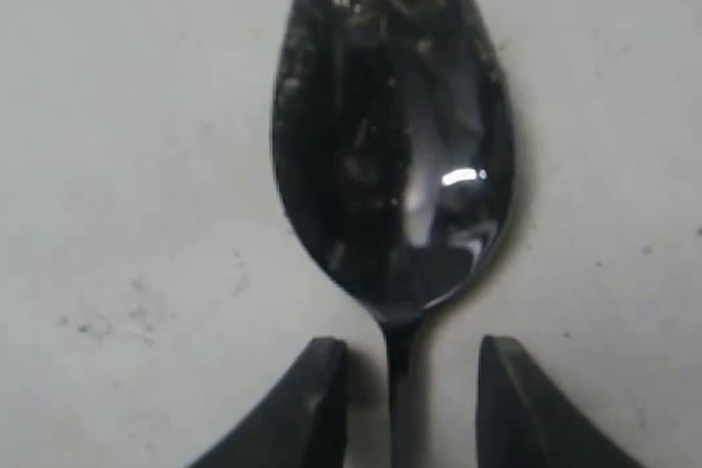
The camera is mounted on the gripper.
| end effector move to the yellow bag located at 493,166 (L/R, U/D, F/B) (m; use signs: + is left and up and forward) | not found |
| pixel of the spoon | 393,166 |
